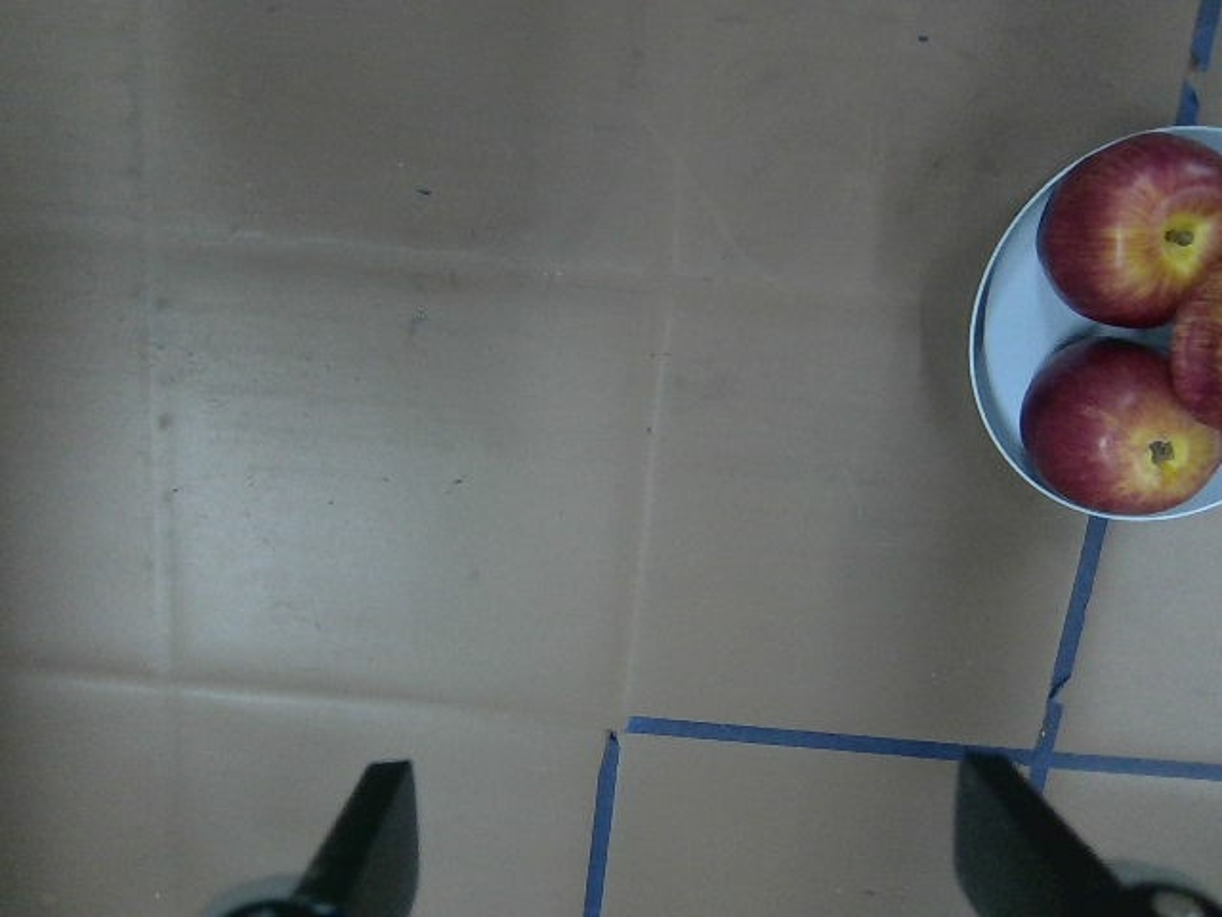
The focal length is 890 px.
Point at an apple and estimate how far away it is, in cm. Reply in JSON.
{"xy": [1114, 440], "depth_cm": 37.7}
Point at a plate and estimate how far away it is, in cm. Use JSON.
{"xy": [1024, 319], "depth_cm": 42.6}
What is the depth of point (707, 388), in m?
0.444
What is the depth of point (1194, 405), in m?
0.369
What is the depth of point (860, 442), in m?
0.449
